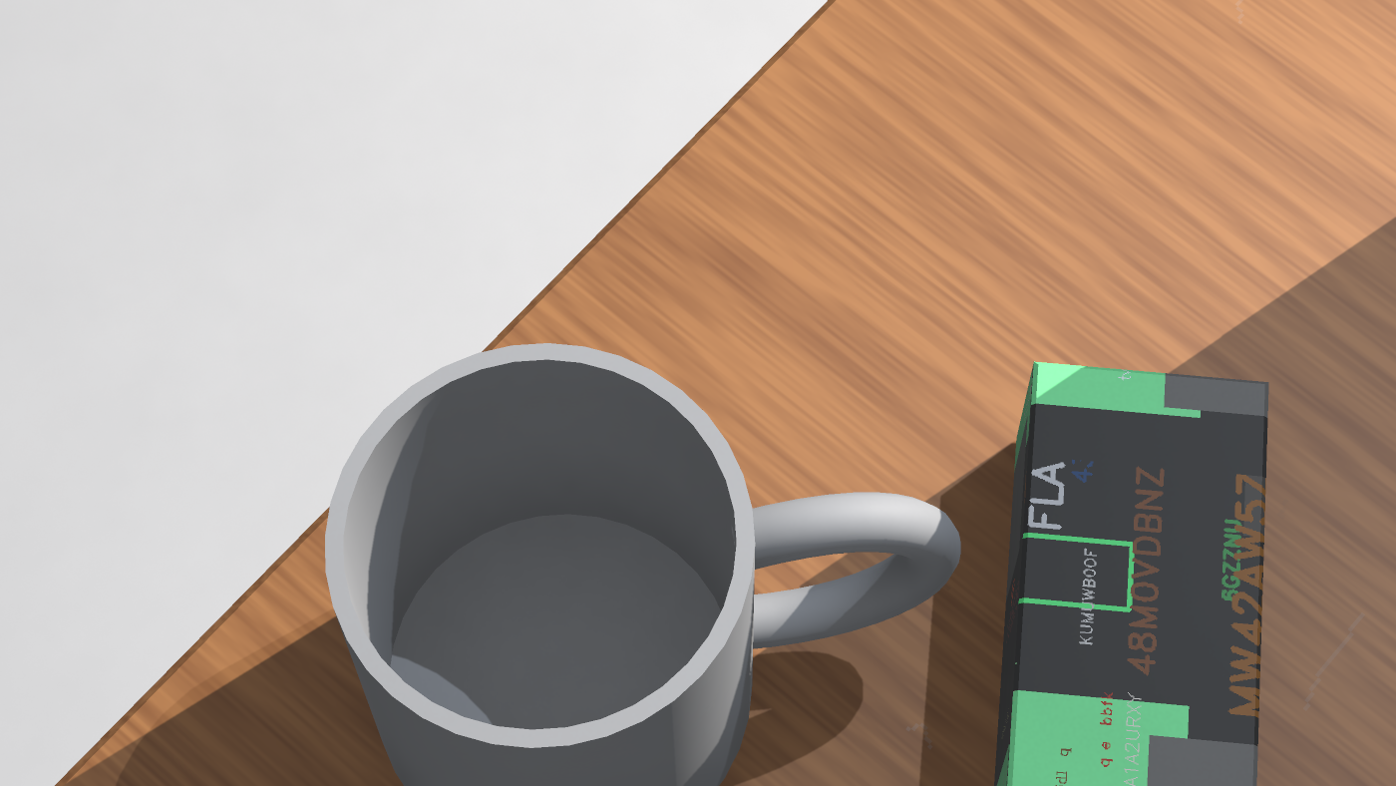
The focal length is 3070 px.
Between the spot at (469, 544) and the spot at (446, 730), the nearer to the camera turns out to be the spot at (446, 730).
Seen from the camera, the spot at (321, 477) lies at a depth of one hundred fifty-five centimetres.
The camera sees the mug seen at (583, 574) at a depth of fifty-seven centimetres.
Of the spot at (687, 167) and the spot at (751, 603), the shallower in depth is the spot at (751, 603).
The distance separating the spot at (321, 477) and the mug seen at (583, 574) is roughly ninety-nine centimetres.
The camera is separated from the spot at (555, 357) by fifty-one centimetres.
